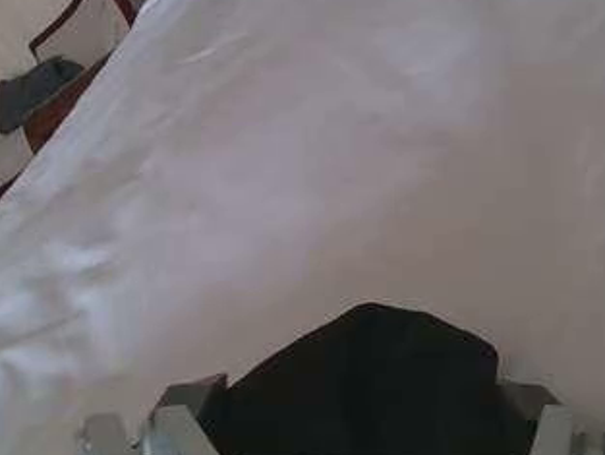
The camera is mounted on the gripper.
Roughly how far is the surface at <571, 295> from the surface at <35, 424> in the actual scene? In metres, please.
Somewhere around 0.266 metres.

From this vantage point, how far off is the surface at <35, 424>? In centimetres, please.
Looks like 36.2 centimetres.

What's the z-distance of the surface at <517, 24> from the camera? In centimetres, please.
Looks like 33.3 centimetres.

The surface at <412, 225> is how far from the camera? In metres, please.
Around 0.281 metres.

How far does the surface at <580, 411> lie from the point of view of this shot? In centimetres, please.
17.4 centimetres or so.

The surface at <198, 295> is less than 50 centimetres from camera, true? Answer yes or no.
yes

